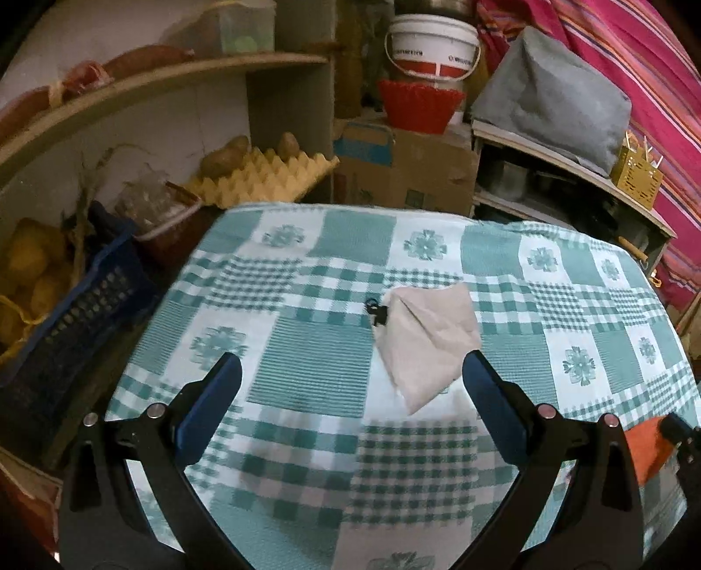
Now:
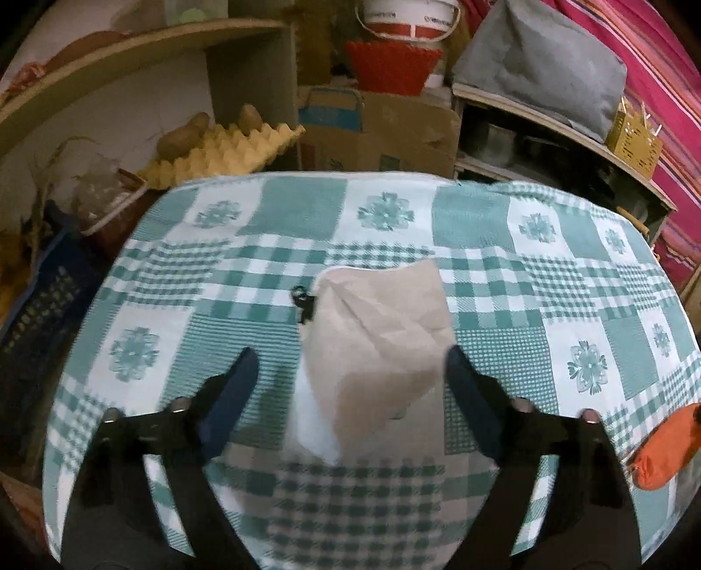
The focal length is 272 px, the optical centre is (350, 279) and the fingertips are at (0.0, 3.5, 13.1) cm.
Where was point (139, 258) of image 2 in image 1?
[211, 267]
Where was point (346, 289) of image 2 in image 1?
[409, 301]
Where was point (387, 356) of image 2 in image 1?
[441, 347]
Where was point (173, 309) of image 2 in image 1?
[257, 313]
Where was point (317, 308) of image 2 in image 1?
[390, 314]
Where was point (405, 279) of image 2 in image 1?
[447, 297]
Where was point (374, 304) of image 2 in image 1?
[429, 312]
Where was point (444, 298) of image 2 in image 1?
[473, 311]
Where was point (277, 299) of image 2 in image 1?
[349, 309]
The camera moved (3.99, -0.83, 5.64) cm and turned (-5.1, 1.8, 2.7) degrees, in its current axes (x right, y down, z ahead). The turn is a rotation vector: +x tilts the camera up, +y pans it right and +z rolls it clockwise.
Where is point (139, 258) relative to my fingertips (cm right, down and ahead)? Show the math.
Same point in image 1: (211, 267)
Lens distortion: too large to triangulate
Estimated depth ≈ 19.2 cm
Right of the camera ≈ -19.2 cm
Down from the camera ≈ -1.9 cm
From the fingertips = (right, down, depth) - fingertips = (-19.2, -1.9, 19.2) - (0.0, 3.5, 13.1) = (-19.2, -5.4, 6.1) cm
Between the fingers? no
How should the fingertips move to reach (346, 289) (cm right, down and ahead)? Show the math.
Same point in image 1: (409, 301)
Lens distortion: small
With the camera's turn undone = (409, 301) rotated by (5.1, -1.8, -2.7) degrees = (400, 274)
Parallax in x = 400 - 346 = 54 px
Pixels from centre = 400 - 350 = 50 px
Depth = (focal length · move right - pixels from centre · move ahead) / parallax = (272 · 3.99 - 50 · 5.64) / 54 = (1085.28 - 282) / 54 = 803.28 / 54 = 14.9 cm
Right of the camera = (x - centre x) · depth / focal length = (346 - 350) · 14.9 / 272 = -0.2 cm
Down from the camera = (y - centre y) · depth / focal length = (289 - 279) · 14.9 / 272 = 0.5 cm
From the fingertips = (right, down, depth) - fingertips = (-0.2, 0.5, 14.9) - (0.0, 3.5, 13.1) = (-0.2, -3.0, 1.8) cm
Between the fingers? no
